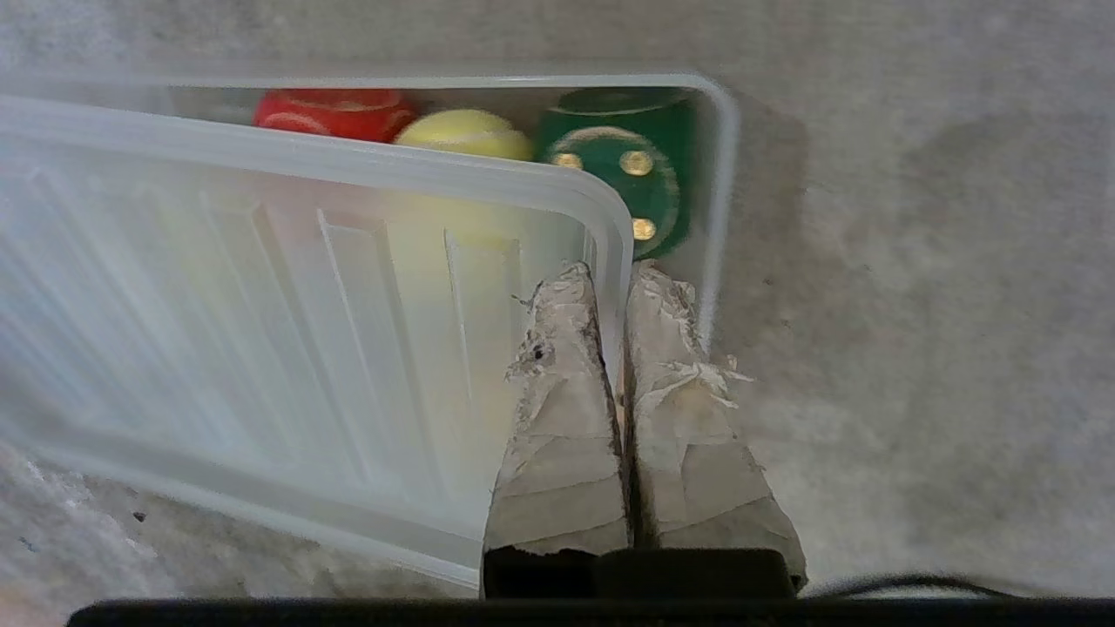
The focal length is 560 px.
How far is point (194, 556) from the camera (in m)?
0.495
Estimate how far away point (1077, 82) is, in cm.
16.9
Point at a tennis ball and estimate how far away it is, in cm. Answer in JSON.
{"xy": [466, 133], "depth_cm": 18.5}
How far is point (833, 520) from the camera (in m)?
0.284
